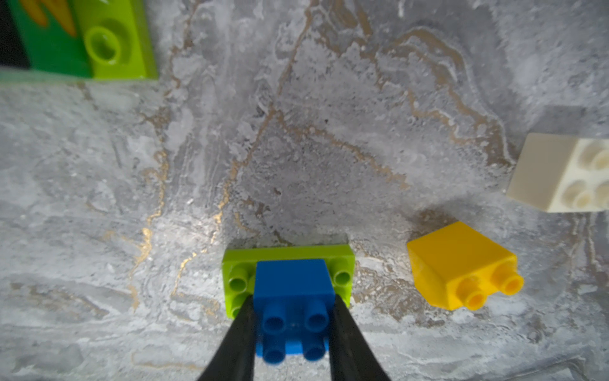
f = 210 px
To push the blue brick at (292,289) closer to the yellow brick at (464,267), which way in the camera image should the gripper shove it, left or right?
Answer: right
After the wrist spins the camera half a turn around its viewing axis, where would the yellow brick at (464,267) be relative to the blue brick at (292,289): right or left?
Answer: left
